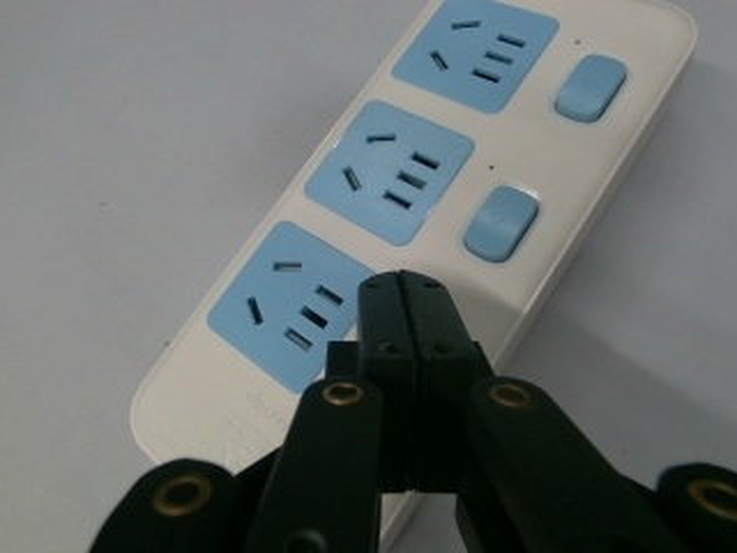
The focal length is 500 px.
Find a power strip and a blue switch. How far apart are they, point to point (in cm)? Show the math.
Power strip: at (457, 178), depth ≈ 12.3 cm
Blue switch: at (507, 210), depth ≈ 11.5 cm
Difference in the image plane ≈ 1.3 cm
Depth difference = 12.3 − 11.5 = 0.8 cm
Distance = √(difference in the image plane² + depth difference²) = √(1.3² + 0.8²) = 1.5 cm
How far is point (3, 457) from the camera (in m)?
0.17
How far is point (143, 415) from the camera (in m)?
0.12
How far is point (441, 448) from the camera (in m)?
0.08
